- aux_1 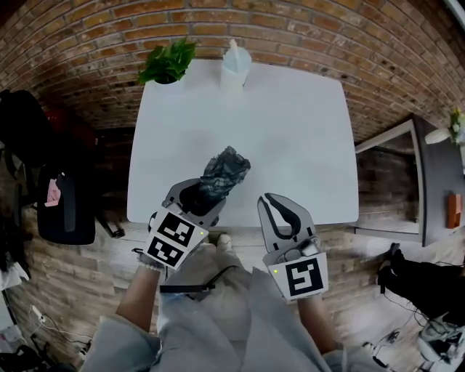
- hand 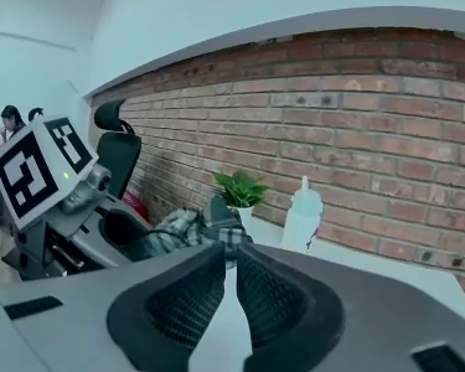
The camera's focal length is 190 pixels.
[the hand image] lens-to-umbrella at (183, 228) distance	181 millimetres
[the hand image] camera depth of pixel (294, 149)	632 millimetres
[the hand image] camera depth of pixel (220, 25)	587 millimetres
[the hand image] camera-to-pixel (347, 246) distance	567 millimetres
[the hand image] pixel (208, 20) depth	618 millimetres
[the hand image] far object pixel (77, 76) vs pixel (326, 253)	pixel (77, 76)
